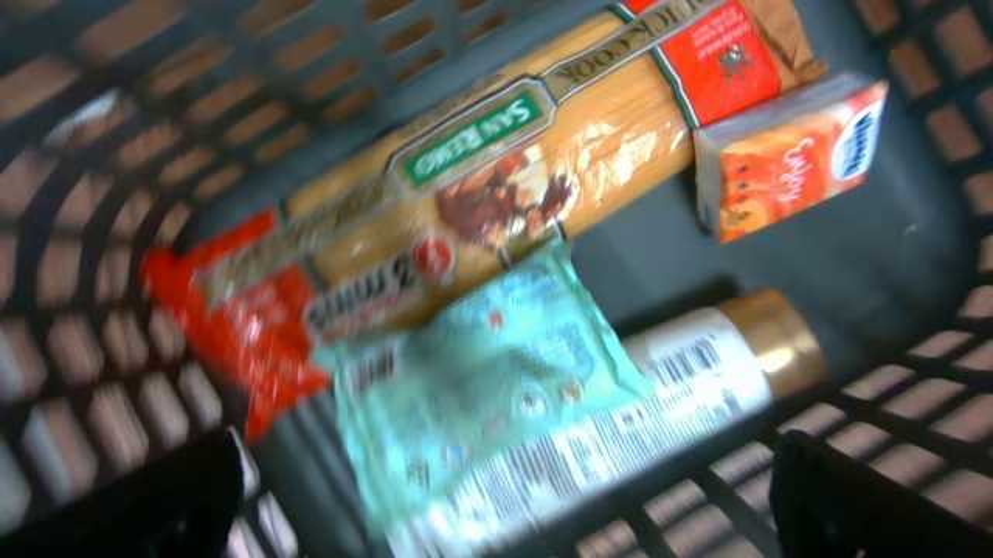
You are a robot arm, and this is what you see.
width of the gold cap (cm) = 2.6
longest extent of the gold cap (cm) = 4.5
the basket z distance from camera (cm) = 18.3
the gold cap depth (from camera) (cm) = 21.6
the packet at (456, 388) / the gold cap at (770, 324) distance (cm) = 13.7
